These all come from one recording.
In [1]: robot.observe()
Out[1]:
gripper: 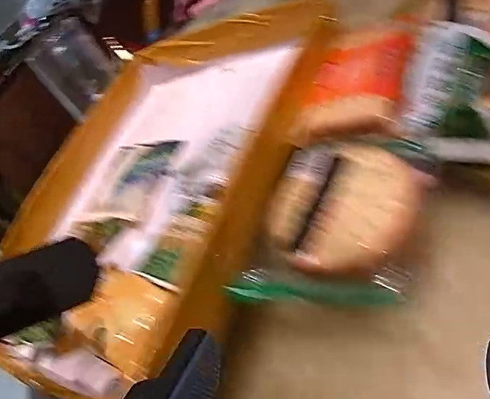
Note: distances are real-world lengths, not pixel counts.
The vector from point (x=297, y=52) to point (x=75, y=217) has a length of 22.8 centimetres.
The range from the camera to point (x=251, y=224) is 23.0 centimetres.
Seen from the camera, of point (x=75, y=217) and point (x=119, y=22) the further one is point (x=119, y=22).
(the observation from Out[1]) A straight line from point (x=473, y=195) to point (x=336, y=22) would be 16.4 centimetres long.
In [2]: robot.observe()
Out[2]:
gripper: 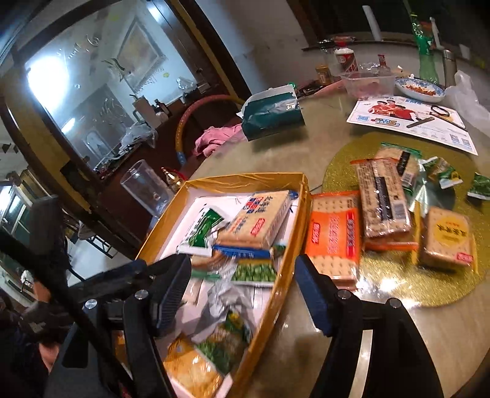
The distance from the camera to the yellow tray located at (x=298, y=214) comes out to 18.6 centimetres.
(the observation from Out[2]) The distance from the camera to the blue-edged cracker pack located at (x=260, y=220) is 19.9 centimetres.
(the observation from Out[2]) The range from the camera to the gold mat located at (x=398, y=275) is 13.6 centimetres.
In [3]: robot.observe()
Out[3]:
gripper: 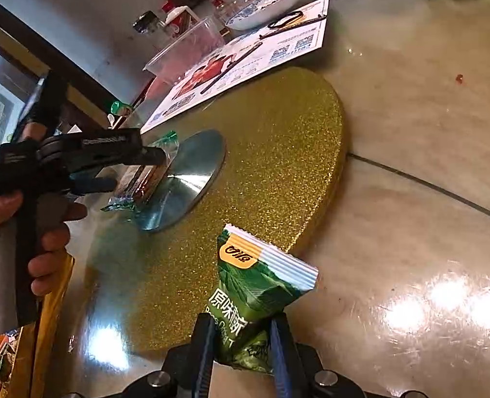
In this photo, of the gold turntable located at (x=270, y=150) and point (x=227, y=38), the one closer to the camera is the gold turntable located at (x=270, y=150).
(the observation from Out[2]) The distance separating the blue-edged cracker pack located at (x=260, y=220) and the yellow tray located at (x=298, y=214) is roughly 4.1 centimetres.
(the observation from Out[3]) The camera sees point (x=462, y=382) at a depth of 7.8 centimetres.
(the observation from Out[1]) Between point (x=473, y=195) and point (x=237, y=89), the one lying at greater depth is point (x=237, y=89).
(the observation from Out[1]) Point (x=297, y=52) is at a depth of 27.5 centimetres.
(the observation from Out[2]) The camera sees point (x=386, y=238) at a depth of 14.8 centimetres.
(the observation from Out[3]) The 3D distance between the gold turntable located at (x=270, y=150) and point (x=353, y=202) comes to 7.6 centimetres.
